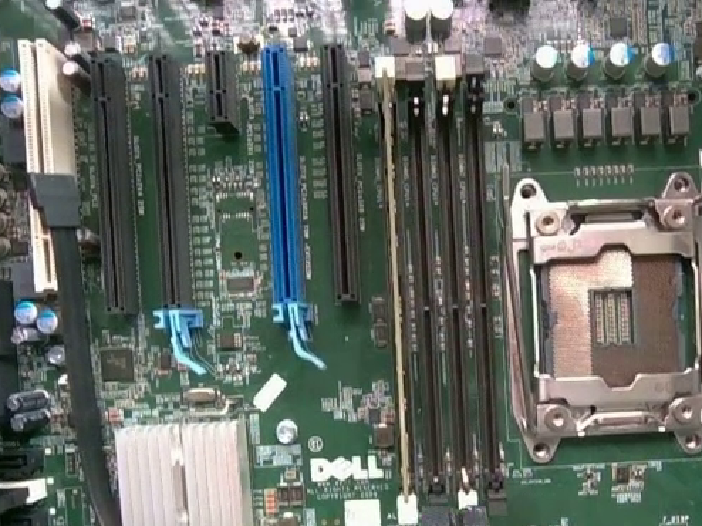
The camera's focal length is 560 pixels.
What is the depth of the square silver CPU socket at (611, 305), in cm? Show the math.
True size ~ 8.3 cm
Opposite edges: (606, 200), (619, 432)
Apparent size = sqrt((619 - 606)**2 + (432 - 200)**2) = 232 px
Distance from the camera = focal length * true size / apparent size = 560 * 8.3 / 232 = 20.0 cm
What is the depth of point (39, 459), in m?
0.205
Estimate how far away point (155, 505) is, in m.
0.197
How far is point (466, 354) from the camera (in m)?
0.204
